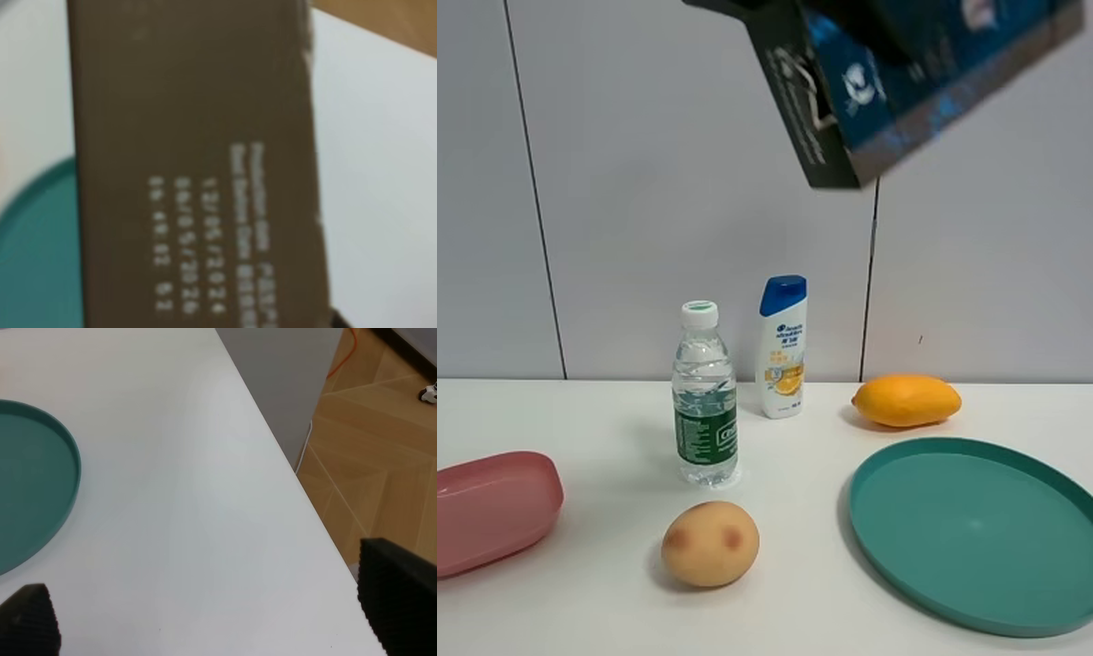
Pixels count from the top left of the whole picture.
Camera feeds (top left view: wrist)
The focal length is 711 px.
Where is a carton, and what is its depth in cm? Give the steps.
Location: (197, 158)
Endpoints: (79, 177), (315, 164)
Apparent size = √((315 − 79)² + (177 − 164)²) = 236 px
Physical size ≈ 3.1 cm
Distance = focal length × physical size / apparent size = 711 × 3.1 / 236 = 9.3 cm
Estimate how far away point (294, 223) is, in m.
0.091
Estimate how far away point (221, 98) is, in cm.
9.2
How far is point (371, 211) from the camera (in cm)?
53.4
